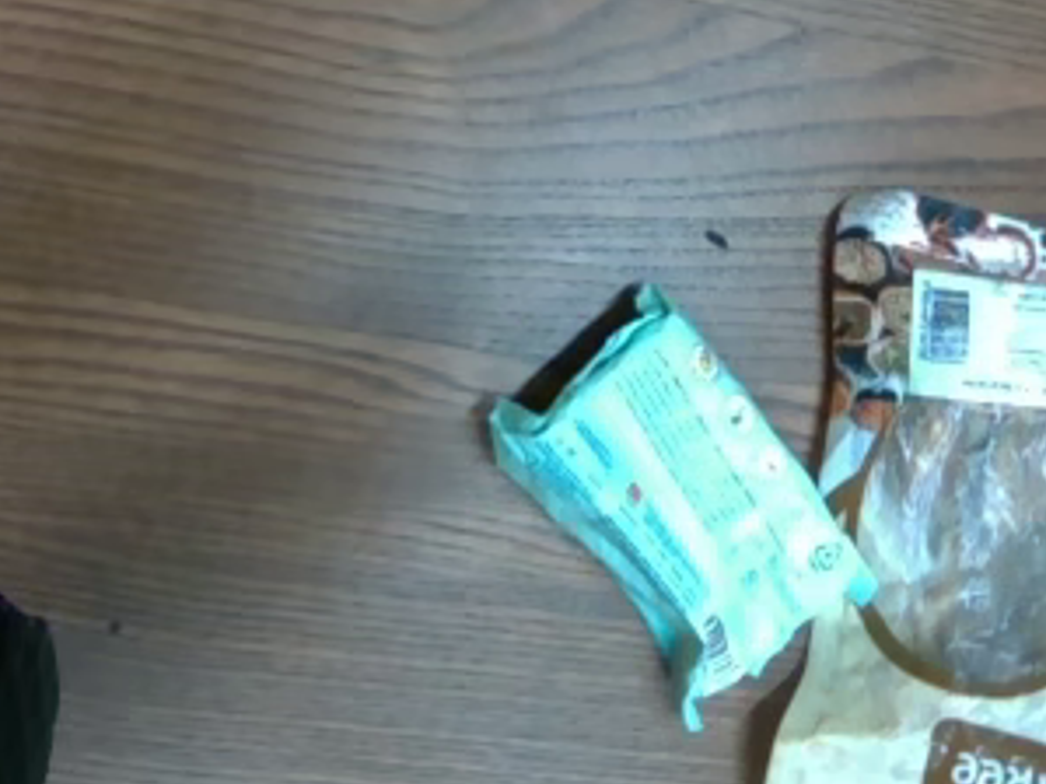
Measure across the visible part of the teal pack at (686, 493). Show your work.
True span ≈ 6.5 cm
Opposite edges: (600, 557), (772, 430)
Apparent span = √((772 − 600)² + (557 − 430)²) = 214 px
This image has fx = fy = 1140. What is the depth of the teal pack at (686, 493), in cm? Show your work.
Distance from the camera = focal length × true span ÷ apparent span = 1140 × 6.5 ÷ 214 = 34.6 cm
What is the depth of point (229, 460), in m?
0.343
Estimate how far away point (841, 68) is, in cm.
38.3
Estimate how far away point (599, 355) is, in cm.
34.1
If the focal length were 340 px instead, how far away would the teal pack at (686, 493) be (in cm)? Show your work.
Distance from the camera = focal length × true span ÷ apparent span = 340 × 6.5 ÷ 214 = 10.3 cm
